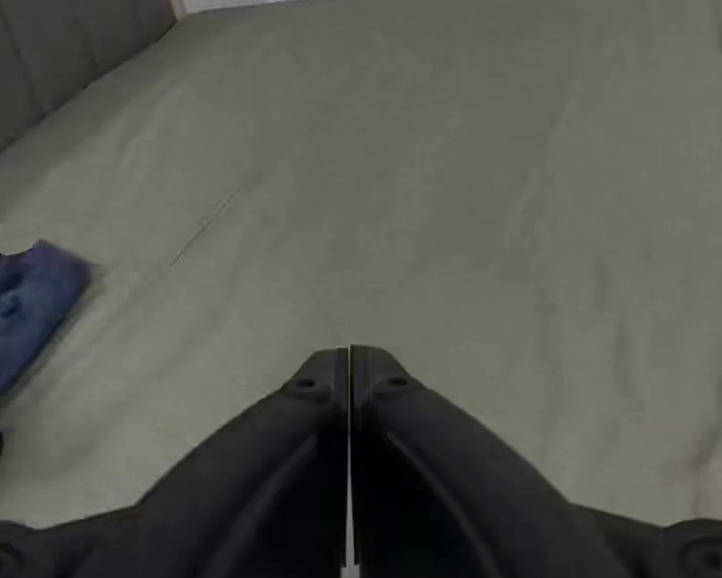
Give me the range from the camera to pixel (304, 394).
9.9 cm
Say which is more distant from the camera: pixel (103, 426) or pixel (249, 128).
pixel (249, 128)
Which is the closer of the two, pixel (442, 29) or pixel (449, 207)?
pixel (449, 207)
Give the depth of pixel (686, 165) relative to the camera.
44.3 cm
